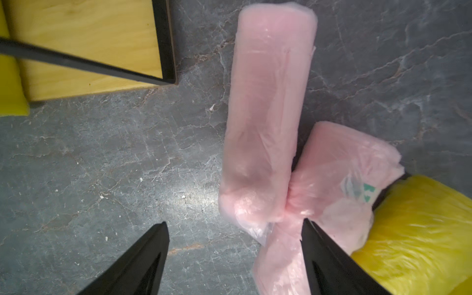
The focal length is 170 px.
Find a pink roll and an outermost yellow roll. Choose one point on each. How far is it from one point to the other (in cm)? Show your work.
Pink roll: at (276, 33), depth ≈ 10.1 cm
Outermost yellow roll: at (415, 254), depth ≈ 10.1 cm
Difference in the image plane ≈ 15.3 cm
Depth difference = 10.1 - 10.1 = 0.0 cm
Total distance = √(difference in the image plane² + depth difference²) = √(15.3² + 0.0²) = 15.3 cm
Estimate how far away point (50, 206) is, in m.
0.227
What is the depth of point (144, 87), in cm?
16.0
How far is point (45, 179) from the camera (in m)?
0.220
